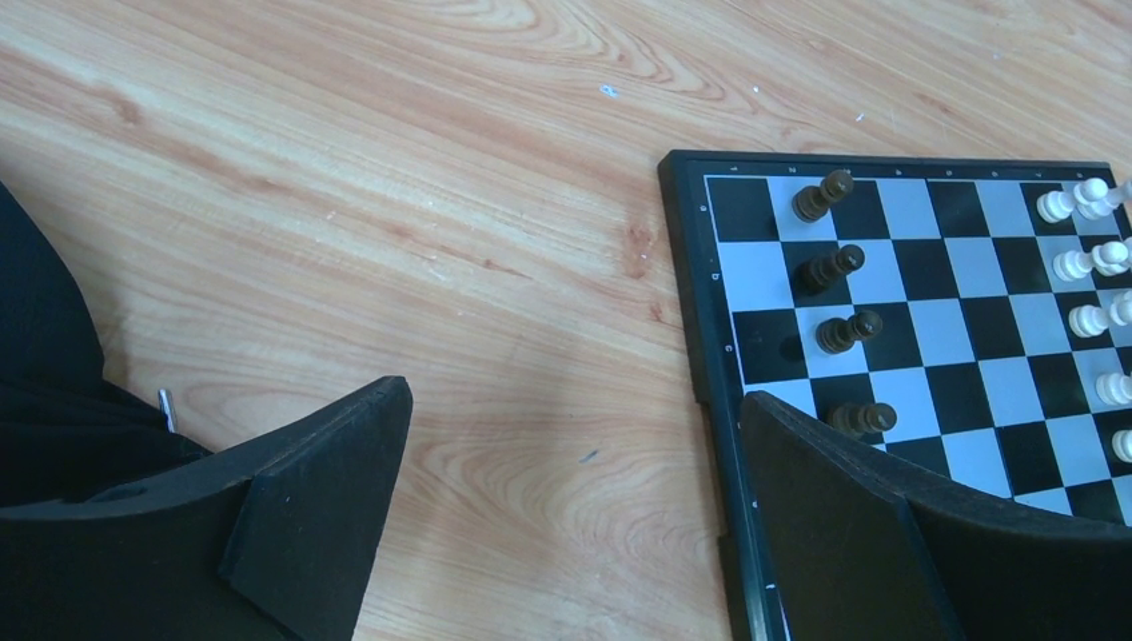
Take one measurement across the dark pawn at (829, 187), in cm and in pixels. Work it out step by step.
Real span ≈ 2.8 cm
Edges: (797, 215), (848, 172)
Apparent span = √((848 - 797)² + (215 - 172)²) = 67 px
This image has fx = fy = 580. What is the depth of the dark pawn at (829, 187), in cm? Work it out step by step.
Depth = focal length · real span / apparent span = 580 · 2.8 / 67 = 24.2 cm
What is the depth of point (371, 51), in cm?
25.1
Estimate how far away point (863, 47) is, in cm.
32.9
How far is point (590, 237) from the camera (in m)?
0.256
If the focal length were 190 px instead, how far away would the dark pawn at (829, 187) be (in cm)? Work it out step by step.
Depth = focal length · real span / apparent span = 190 · 2.8 / 67 = 7.9 cm
